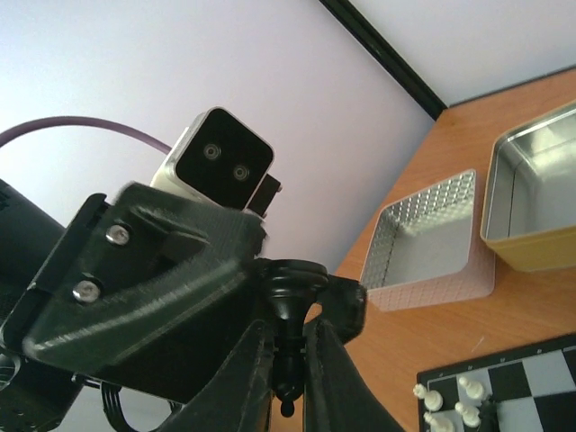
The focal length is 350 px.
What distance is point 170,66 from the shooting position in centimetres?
62.7

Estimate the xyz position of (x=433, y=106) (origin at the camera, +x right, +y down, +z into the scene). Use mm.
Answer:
(329, -243, 791)

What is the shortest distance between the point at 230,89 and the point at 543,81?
52.6 cm

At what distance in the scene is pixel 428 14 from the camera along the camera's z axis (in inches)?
24.57

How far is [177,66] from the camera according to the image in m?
0.632

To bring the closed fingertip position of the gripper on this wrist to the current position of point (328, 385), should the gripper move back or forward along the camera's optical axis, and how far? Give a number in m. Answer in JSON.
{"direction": "back", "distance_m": 0.037}

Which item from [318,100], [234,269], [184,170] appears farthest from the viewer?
[318,100]

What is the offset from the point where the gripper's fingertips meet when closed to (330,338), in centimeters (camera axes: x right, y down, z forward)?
(0.8, -0.6, -1.9)

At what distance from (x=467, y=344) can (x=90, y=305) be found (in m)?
0.385

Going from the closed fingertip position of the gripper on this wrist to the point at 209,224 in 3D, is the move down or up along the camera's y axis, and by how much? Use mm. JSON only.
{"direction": "up", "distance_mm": 30}

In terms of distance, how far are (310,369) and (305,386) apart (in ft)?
0.040

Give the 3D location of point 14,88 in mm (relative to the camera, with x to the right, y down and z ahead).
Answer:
(-429, -198, 548)

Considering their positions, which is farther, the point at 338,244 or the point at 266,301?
the point at 338,244

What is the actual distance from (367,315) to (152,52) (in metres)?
0.573

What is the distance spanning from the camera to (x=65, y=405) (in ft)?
0.690

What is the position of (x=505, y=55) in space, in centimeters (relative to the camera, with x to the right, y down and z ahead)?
(37.6, -27.5, 60.2)

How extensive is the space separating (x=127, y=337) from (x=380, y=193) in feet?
2.400

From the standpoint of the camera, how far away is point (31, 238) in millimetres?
181

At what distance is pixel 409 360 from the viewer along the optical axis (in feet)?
1.375

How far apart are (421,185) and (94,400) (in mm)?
677

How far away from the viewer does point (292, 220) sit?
28.24 inches

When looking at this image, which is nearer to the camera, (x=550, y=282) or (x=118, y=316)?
(x=118, y=316)

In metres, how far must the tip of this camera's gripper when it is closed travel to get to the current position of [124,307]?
0.048

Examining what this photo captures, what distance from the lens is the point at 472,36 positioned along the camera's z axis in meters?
0.609

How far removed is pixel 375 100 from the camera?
769 mm

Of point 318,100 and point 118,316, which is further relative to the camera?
point 318,100

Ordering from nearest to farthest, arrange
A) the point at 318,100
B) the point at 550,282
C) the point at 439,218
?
the point at 550,282, the point at 439,218, the point at 318,100
